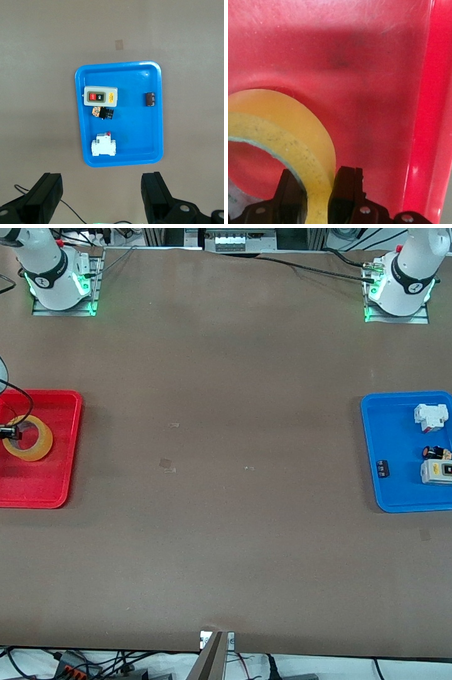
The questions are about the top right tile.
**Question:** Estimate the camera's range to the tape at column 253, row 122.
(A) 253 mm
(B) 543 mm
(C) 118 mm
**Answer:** (C)

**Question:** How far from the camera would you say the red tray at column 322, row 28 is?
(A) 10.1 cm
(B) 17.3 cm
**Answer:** (B)

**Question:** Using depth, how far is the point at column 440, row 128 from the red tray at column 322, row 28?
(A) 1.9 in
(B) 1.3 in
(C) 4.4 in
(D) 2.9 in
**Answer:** (C)

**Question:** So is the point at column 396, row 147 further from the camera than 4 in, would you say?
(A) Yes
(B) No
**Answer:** (A)

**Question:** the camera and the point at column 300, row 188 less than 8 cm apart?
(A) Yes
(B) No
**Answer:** (B)

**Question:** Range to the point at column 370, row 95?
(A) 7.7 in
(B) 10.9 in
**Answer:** (A)

